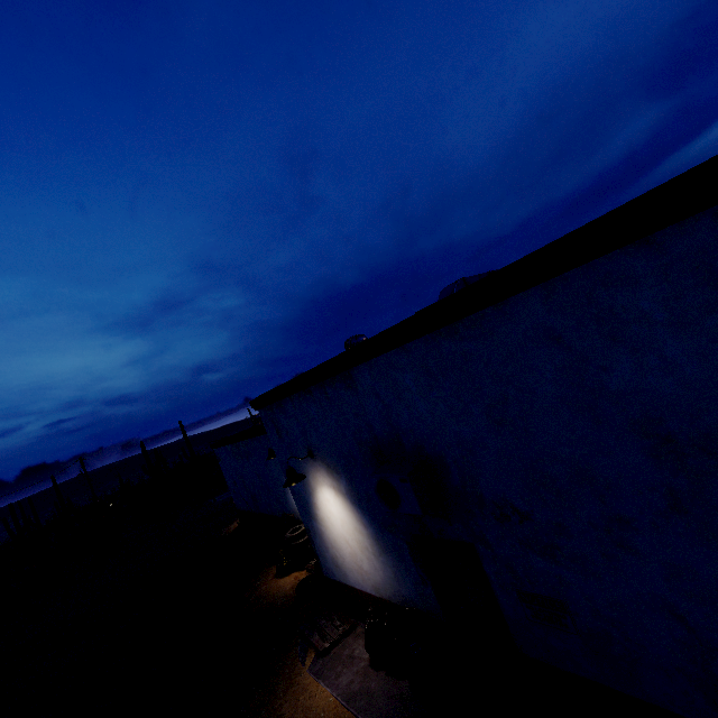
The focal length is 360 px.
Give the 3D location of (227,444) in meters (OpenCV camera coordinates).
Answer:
(-5.77, 3.76, 15.72)

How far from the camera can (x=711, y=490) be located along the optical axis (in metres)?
2.59

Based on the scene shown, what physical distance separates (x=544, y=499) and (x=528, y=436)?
671 mm

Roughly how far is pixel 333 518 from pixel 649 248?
645 centimetres

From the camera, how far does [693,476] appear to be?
104 inches

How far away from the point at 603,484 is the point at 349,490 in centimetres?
407

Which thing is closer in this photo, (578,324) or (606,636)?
(578,324)

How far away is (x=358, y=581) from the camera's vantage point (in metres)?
6.96

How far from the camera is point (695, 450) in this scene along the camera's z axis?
2.60m

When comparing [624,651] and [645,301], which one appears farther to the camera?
[624,651]

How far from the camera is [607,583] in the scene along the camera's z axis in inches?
132

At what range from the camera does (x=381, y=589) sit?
6.39 meters

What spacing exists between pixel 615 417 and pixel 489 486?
159 cm

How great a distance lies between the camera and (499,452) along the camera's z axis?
150 inches

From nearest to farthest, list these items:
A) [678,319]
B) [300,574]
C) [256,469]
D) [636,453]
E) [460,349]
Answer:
[678,319]
[636,453]
[460,349]
[300,574]
[256,469]

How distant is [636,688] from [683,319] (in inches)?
141

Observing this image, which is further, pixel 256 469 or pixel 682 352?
pixel 256 469

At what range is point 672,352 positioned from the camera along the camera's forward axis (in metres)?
2.54

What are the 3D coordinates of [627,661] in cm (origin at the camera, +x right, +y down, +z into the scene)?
(256, 288, 342)

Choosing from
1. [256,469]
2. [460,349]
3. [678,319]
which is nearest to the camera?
[678,319]

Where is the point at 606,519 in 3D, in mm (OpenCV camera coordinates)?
(2202, 1433, 3195)

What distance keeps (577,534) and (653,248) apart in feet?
8.61

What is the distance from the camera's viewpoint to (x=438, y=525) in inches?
191
